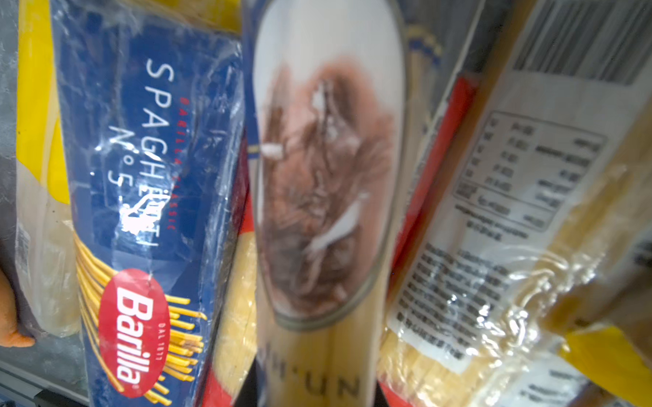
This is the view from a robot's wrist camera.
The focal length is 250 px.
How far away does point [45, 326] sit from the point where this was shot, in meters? Roughly 0.178 m from the viewpoint.
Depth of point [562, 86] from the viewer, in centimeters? Somewhere near 7.5 cm.
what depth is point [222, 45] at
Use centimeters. Its depth is about 8.3 cm.
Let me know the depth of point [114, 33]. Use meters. I'd estimate 0.075 m.
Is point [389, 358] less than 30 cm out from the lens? yes
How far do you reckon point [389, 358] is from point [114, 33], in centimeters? They're about 16.1 cm apart.
